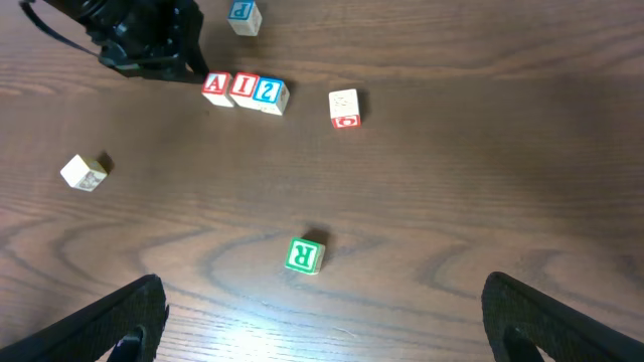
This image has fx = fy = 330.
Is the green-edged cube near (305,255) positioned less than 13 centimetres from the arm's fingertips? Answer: No.
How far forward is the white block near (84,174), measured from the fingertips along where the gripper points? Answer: Roughly 28.3 centimetres.
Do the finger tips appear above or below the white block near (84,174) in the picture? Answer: Below.
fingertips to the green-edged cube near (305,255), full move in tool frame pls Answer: Left 1.4 centimetres; down 12.5 centimetres; forward 18.2 centimetres.
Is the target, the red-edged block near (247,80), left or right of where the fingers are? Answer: Left.
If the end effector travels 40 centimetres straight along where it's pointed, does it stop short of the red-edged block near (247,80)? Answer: No.
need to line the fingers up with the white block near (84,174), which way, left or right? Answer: Left.
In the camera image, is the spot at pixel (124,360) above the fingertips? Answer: No.
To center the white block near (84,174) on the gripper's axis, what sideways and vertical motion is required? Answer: Left 28.5 centimetres; down 8.5 centimetres.
